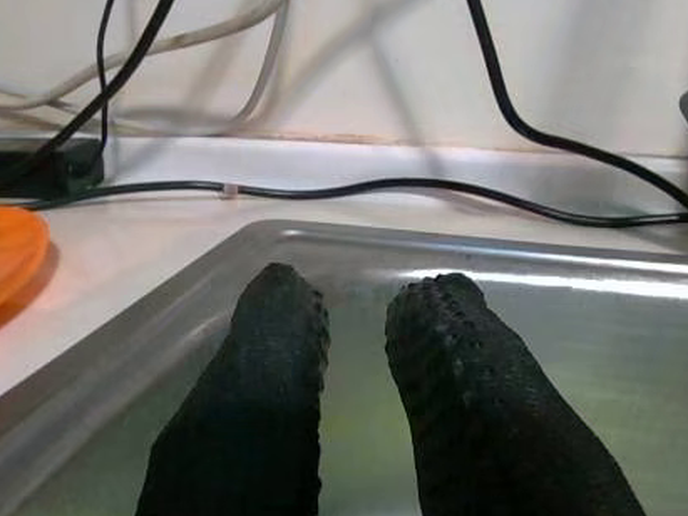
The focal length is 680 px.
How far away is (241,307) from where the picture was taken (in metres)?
0.091

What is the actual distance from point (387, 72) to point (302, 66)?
0.183 ft

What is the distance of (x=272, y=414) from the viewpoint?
6.7cm

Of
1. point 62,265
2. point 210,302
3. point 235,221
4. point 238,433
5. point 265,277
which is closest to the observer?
point 238,433

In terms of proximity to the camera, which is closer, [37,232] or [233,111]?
[37,232]

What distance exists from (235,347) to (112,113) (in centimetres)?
44.5

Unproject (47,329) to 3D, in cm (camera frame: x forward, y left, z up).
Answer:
(26.9, 12.1, -2.9)

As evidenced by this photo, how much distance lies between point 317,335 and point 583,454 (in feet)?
0.117

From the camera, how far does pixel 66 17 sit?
0.457 metres

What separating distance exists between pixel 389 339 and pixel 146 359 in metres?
0.165

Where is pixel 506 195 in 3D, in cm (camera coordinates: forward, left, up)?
(40.1, -9.5, 3.7)

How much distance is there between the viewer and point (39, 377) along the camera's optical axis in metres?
0.231

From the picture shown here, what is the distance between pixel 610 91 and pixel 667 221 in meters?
0.081

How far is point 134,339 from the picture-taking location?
0.851ft

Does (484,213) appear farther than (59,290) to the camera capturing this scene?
Yes

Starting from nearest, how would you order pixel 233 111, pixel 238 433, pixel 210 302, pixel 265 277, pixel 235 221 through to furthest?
pixel 238 433 < pixel 265 277 < pixel 210 302 < pixel 235 221 < pixel 233 111

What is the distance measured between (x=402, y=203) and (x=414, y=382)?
0.345 metres

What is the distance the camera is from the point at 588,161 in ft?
1.306

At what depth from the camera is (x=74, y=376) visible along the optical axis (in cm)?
23.3

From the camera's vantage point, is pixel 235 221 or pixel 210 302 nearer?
pixel 210 302

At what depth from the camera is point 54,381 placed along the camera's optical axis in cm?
22.9

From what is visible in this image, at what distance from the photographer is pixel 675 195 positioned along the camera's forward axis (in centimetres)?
36.8

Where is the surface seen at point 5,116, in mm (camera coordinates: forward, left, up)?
(487, 252, 105)
